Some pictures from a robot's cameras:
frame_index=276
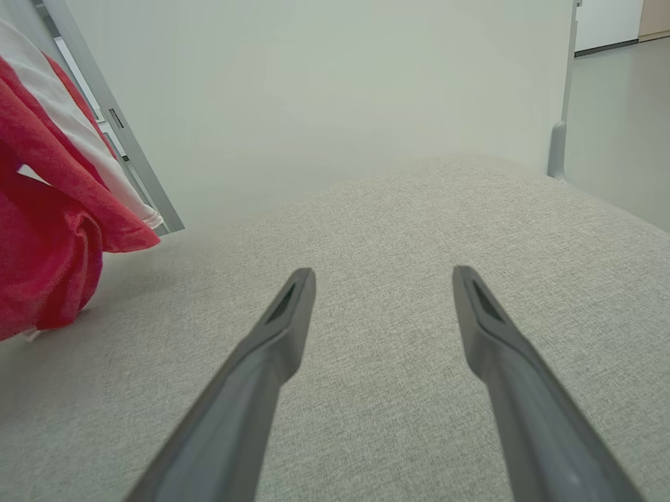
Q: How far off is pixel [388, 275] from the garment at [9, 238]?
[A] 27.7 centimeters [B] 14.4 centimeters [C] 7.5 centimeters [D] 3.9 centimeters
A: A
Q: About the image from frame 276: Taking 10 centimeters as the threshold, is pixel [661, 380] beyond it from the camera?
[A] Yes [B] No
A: A
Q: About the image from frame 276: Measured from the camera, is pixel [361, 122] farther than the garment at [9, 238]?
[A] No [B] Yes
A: B
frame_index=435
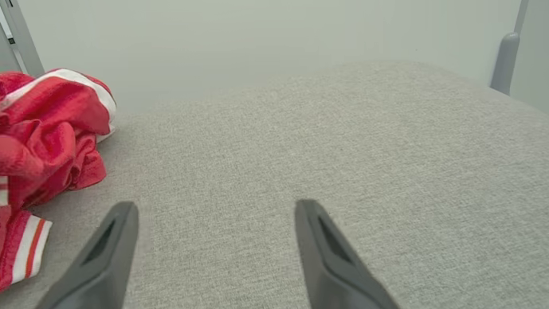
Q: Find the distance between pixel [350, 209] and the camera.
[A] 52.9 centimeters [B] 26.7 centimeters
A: B
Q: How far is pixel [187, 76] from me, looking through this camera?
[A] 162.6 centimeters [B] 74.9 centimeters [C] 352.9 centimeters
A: B
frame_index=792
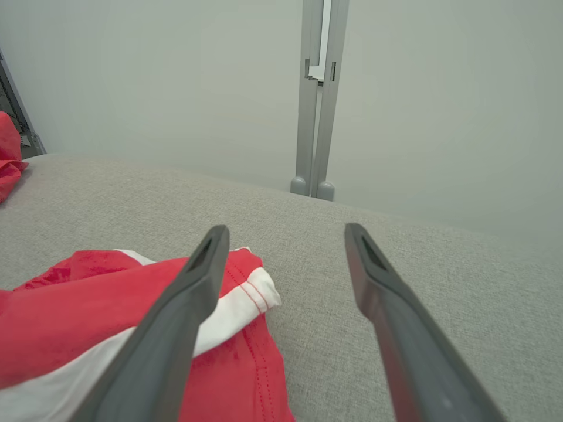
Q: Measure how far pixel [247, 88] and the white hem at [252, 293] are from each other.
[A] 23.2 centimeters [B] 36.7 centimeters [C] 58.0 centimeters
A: C
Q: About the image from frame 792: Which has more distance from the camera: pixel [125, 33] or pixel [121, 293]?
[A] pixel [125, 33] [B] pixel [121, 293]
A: A
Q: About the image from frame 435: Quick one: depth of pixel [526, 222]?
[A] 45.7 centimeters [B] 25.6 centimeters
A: B
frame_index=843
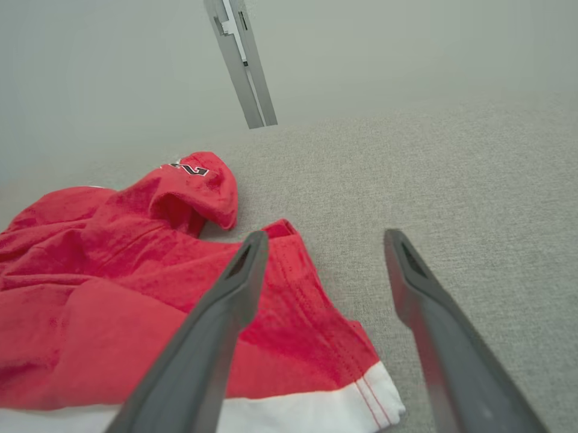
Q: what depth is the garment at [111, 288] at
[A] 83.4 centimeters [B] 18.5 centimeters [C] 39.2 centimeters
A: B
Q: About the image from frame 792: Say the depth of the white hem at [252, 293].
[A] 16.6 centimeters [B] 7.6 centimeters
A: A
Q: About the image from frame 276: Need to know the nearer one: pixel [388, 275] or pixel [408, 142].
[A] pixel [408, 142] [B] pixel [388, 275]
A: B
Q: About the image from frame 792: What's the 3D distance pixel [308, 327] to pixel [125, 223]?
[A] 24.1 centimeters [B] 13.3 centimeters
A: A
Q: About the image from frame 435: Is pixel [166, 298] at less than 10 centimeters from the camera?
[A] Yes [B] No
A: B
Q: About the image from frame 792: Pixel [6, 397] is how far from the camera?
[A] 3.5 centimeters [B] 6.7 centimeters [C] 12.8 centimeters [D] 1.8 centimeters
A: C
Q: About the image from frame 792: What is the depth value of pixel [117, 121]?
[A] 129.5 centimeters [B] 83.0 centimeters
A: B
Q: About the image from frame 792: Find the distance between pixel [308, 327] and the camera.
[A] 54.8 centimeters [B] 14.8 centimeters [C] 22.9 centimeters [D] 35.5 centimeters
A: C
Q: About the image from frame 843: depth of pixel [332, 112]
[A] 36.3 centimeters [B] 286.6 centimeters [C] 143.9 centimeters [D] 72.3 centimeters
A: D
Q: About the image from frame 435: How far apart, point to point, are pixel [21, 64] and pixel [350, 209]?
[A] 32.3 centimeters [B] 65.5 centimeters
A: B
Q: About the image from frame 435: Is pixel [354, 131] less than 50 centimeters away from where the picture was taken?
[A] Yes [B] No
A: A
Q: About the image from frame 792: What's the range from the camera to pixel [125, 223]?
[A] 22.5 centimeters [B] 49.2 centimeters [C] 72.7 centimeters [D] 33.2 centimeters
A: D
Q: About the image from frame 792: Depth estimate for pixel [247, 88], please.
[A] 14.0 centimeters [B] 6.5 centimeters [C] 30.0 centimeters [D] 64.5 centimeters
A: D
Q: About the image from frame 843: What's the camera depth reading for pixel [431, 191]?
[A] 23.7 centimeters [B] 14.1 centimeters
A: A
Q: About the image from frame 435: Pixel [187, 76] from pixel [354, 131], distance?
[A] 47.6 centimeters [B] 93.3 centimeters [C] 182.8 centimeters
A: A
